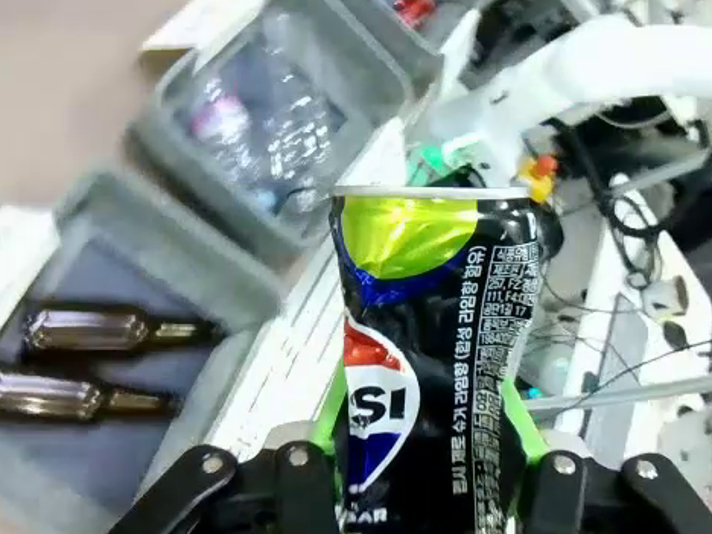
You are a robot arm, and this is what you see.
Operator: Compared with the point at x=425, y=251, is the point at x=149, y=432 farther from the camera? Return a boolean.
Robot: true
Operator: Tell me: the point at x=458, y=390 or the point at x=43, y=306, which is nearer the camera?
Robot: Going with the point at x=458, y=390.
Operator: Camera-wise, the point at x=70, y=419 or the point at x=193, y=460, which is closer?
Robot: Looks like the point at x=193, y=460.
